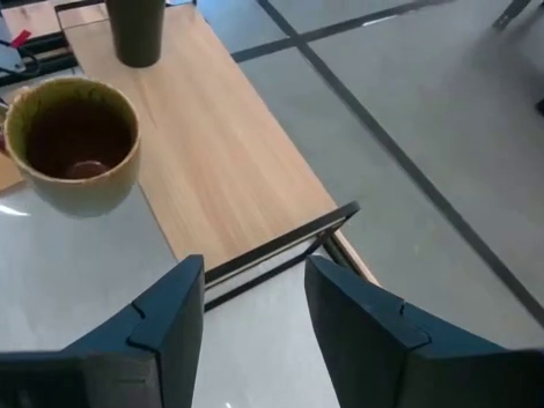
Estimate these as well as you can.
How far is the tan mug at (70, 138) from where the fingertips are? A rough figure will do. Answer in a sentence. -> The distance separating the tan mug at (70, 138) from the fingertips is 30 centimetres.
